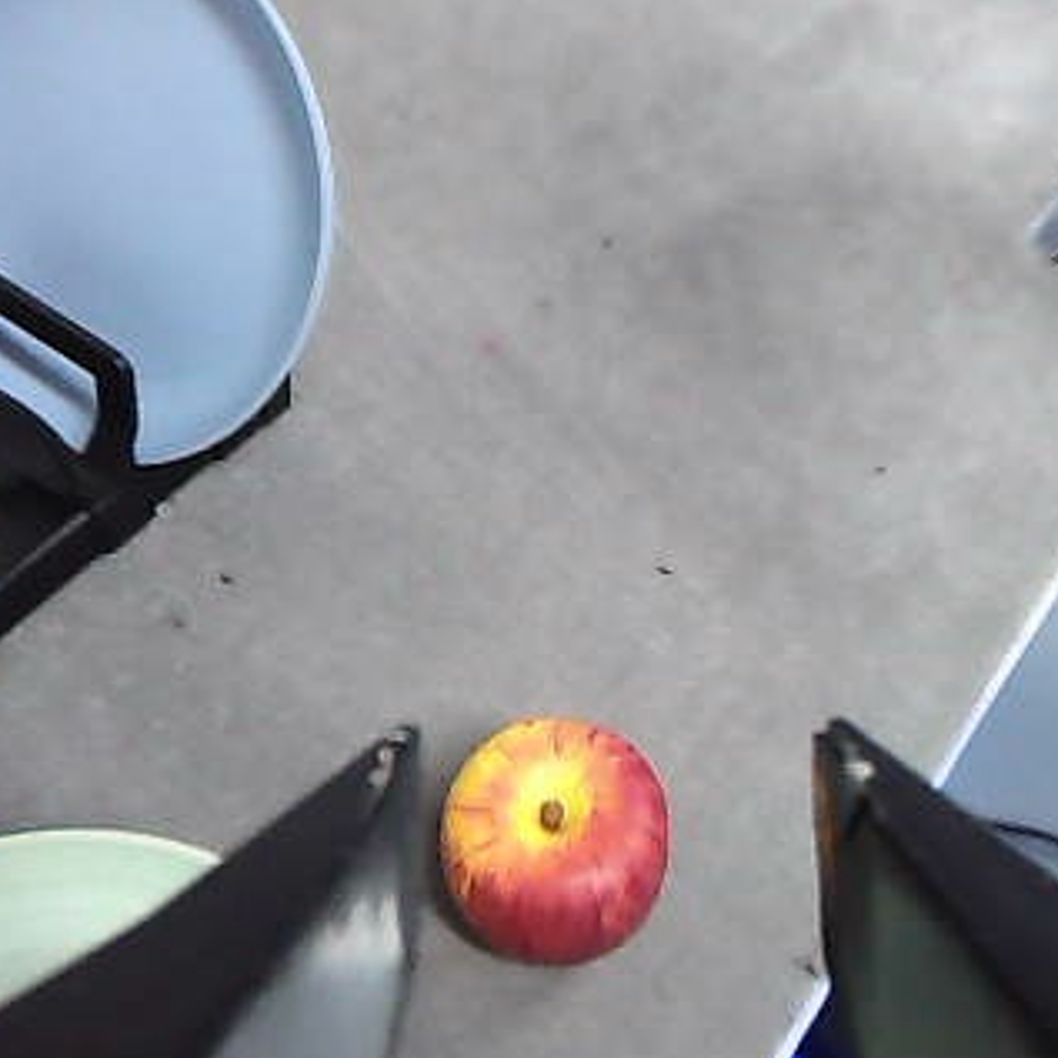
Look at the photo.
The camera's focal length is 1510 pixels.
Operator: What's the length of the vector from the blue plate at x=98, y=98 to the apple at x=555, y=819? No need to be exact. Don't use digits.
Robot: thirty-one centimetres
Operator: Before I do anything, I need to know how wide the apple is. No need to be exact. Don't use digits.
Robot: seven centimetres
